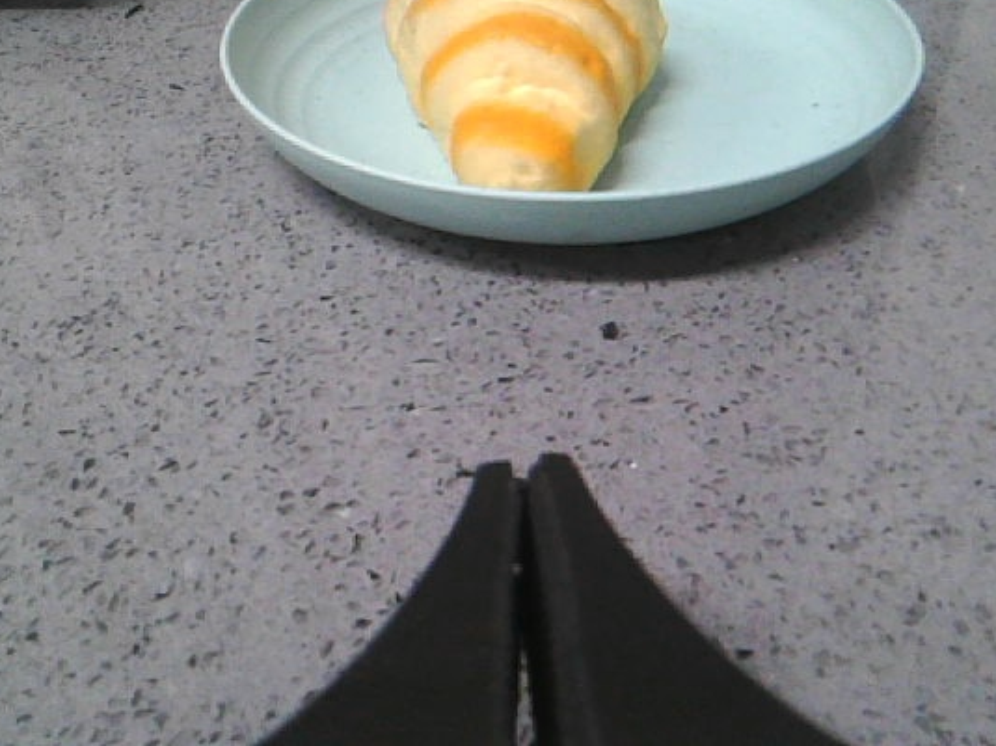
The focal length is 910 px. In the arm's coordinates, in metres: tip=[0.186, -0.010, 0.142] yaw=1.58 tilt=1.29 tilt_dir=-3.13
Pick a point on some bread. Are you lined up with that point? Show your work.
Bread: at (525, 28)
Spot straight below the gripper: (544, 683)
Error right in the image ≈ 0.001 m
Error up in the image ≈ 0.151 m
Image right, in the arm's axes = (cos(yaw), sin(yaw)) = (cos(1.58), sin(1.58)) = (-0.009, 1.000)
Image up, in the arm's axes = (-sin(yaw), cos(yaw)) = (-1.000, -0.009)
Move = error right * image right + error up * image up = 0.001 * (-0.009, 1.000) + 0.151 * (-1.000, -0.009) = (-0.151, 0.000) m
Target = tip + move = (0.186, -0.010) + (-0.151, 0.000) = (0.035, -0.010) m
Distance to move = sqrt((-0.151)^2 + 0.000^2) = 0.151 m
Lined up (within 0.02 m)? 0.151 >= 0.02, so no
